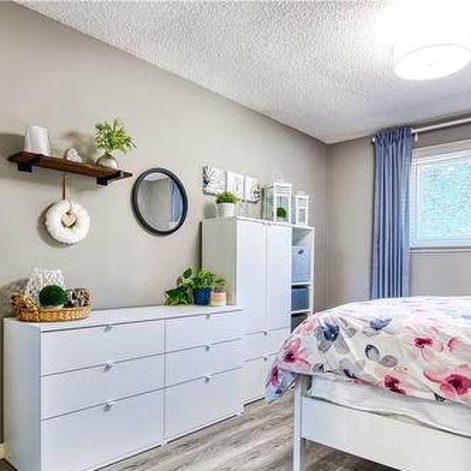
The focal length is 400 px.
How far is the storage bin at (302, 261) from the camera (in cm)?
362.3
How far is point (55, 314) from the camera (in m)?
1.967
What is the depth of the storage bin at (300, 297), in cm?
365.4
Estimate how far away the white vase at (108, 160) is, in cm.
235.7
